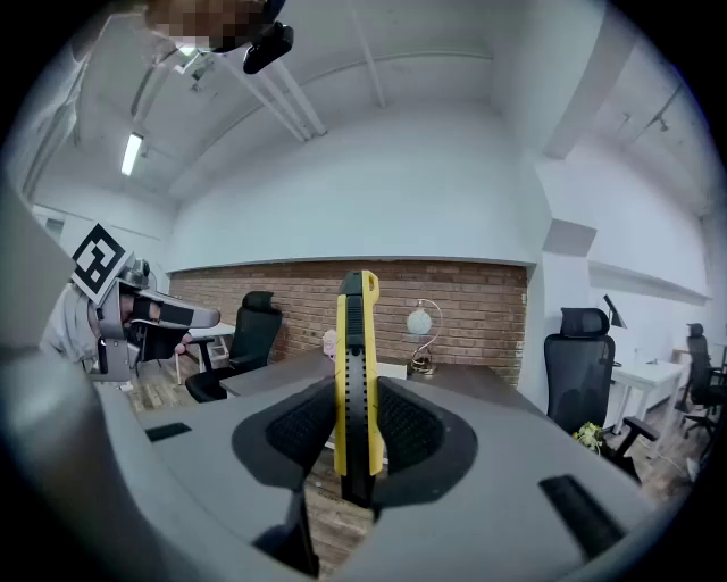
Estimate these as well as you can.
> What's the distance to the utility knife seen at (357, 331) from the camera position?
Approximately 0.12 m.
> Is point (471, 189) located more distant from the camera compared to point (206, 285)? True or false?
false
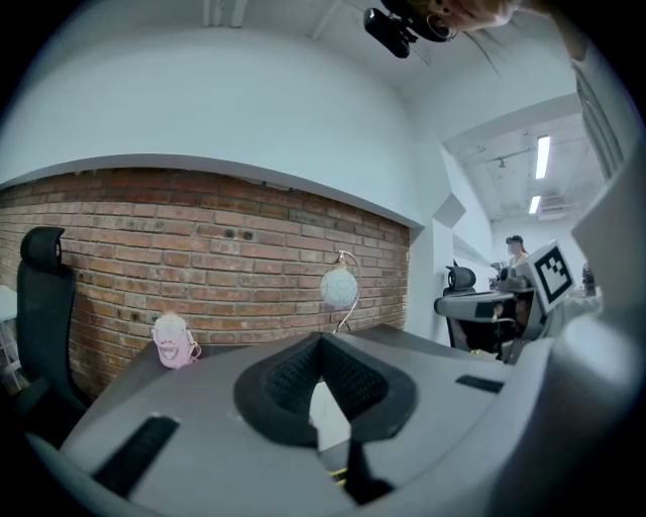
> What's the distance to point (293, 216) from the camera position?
Approximately 0.65 m.
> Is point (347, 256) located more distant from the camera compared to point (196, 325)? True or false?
true
